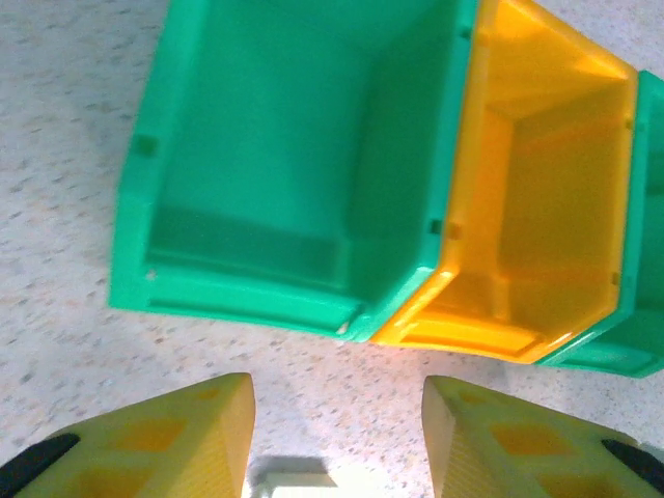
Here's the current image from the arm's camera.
the surface at (104, 21) camera distance (centimeters):
18.9
the surface at (638, 103) camera distance (centimeters):
22.8
the surface at (651, 301) camera distance (centimeters):
29.7
the surface at (147, 326) camera distance (centimeters):
19.3
the surface at (153, 136) camera distance (centimeters):
12.5
